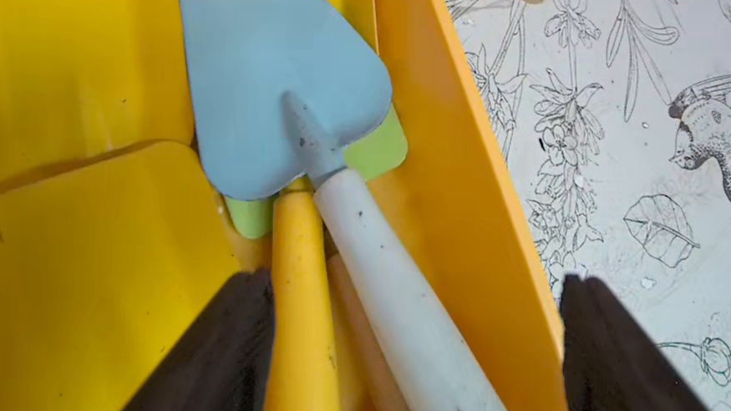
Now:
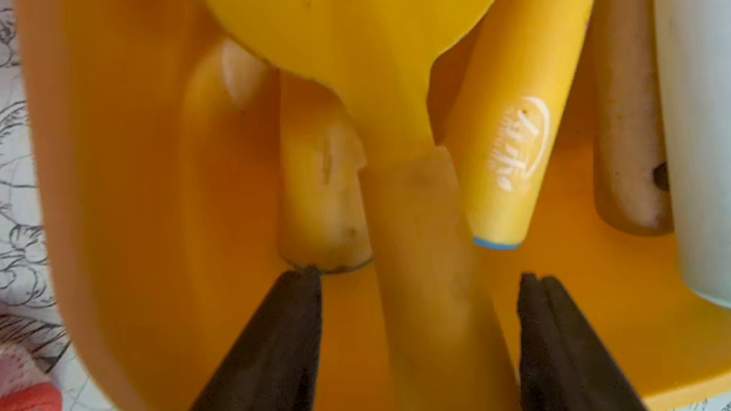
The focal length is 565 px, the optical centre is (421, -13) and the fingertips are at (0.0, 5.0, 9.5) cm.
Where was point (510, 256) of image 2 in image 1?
out of view
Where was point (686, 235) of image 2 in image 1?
out of view
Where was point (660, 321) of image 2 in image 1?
out of view
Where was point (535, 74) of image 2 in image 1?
out of view
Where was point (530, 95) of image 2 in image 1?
out of view
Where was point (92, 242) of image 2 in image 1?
out of view
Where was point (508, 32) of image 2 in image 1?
[277, 395]
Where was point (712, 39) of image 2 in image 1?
[396, 325]
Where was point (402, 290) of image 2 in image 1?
out of view
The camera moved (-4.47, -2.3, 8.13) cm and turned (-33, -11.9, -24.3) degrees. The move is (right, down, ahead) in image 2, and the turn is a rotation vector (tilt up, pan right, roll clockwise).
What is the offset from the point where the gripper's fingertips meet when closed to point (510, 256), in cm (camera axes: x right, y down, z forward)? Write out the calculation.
Same point in image 1: out of view, so can't triangulate
Depth by eye ≈ 13.6 cm
Right of the camera ≈ 2.1 cm
Down from the camera ≈ 6.1 cm
Offset = (right, down, depth) − fingertips = (2.1, 6.1, 13.6) − (0.0, 5.0, 9.5) = (2.1, 1.1, 4.1) cm
Would closing now pinch that exact spot? no
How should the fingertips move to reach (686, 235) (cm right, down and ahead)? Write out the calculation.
Same point in image 1: out of view, so can't triangulate
Depth by eye ≈ 11.7 cm
Right of the camera ≈ 5.5 cm
Down from the camera ≈ 4.8 cm
Offset = (right, down, depth) − fingertips = (5.5, 4.8, 11.7) − (0.0, 5.0, 9.5) = (5.5, -0.2, 2.2) cm
Would closing now pinch that exact spot? no
